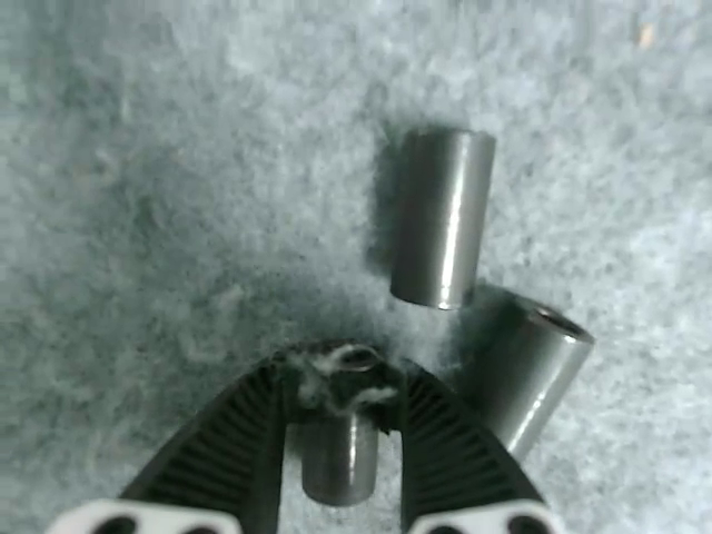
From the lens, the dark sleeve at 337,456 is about 4 inches away.
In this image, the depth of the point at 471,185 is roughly 4 inches.
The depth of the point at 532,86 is 4 inches.
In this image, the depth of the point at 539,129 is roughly 4 inches.
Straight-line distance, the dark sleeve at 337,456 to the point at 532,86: 3 inches.
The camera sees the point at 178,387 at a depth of 5 inches.
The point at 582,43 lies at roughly 4 inches from the camera.
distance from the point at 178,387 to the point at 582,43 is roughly 5 inches
